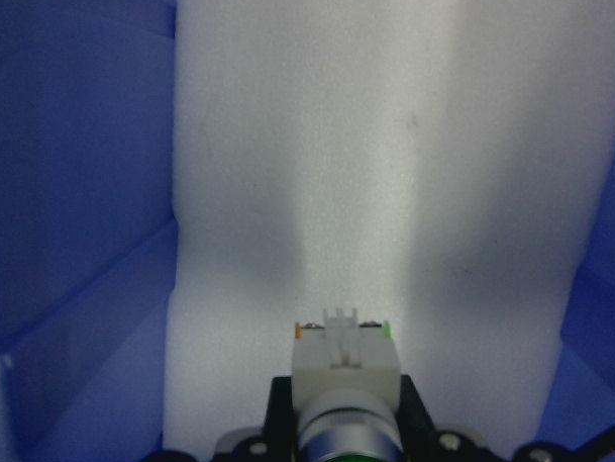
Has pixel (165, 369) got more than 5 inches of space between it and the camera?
yes

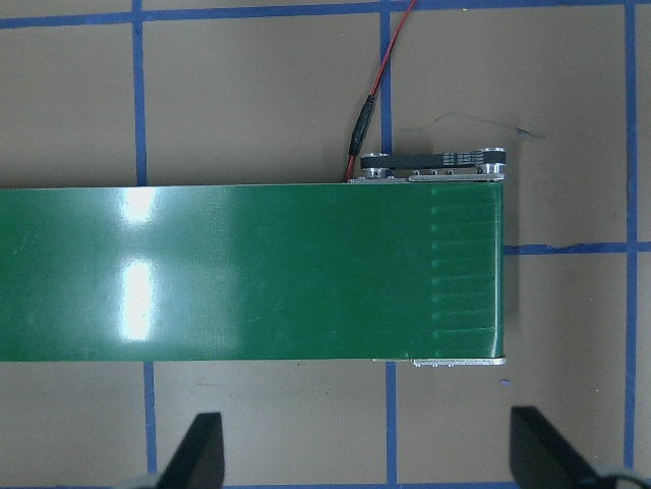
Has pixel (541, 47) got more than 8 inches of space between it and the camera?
yes

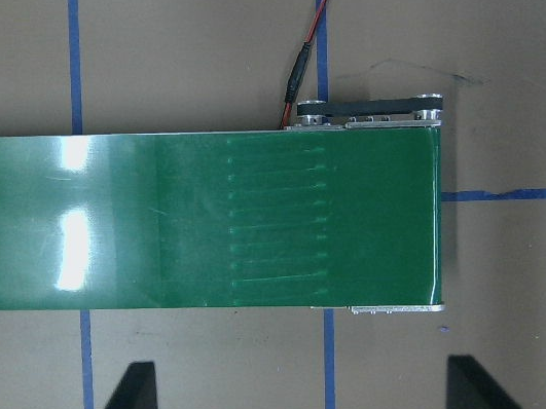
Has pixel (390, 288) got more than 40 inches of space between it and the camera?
no

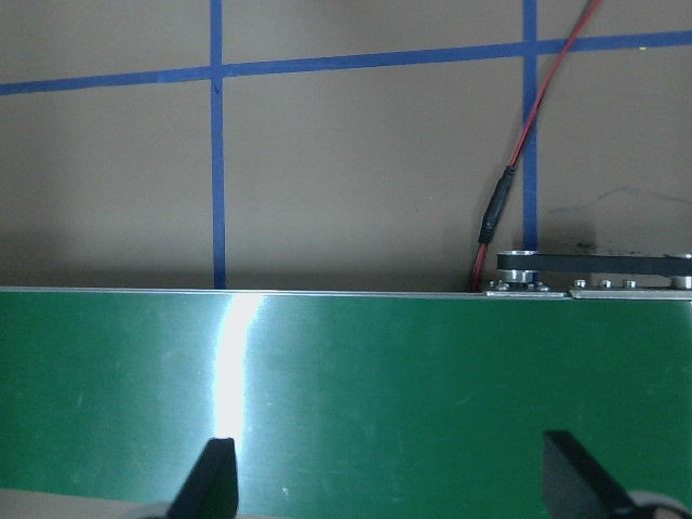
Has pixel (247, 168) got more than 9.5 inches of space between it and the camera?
yes

